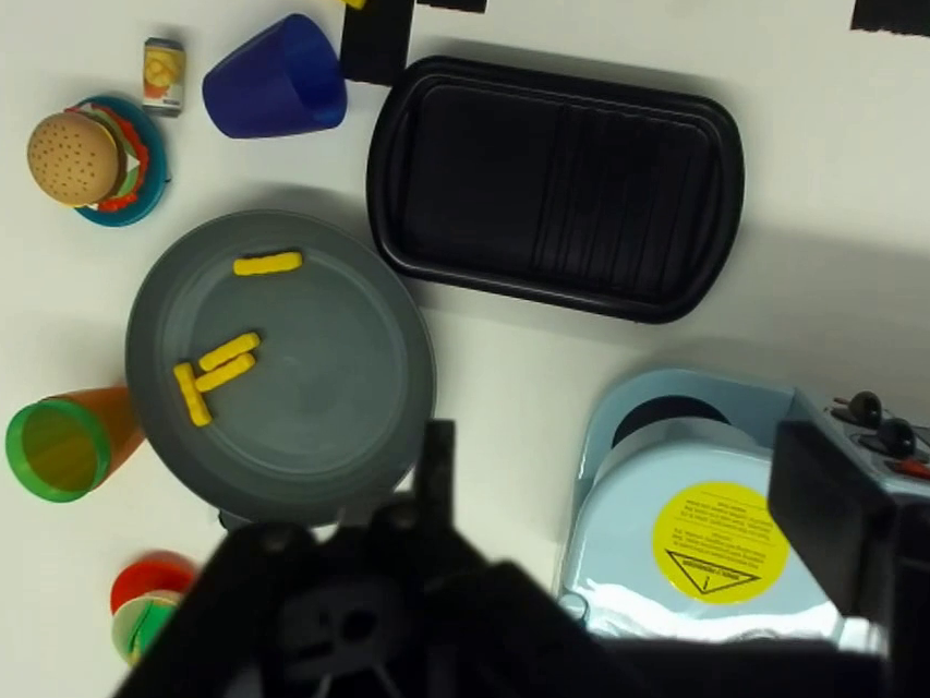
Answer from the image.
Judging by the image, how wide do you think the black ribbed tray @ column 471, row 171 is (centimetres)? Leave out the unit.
15.5
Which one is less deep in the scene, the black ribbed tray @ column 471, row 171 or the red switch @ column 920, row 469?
red switch
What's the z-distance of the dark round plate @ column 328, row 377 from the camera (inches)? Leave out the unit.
25.3
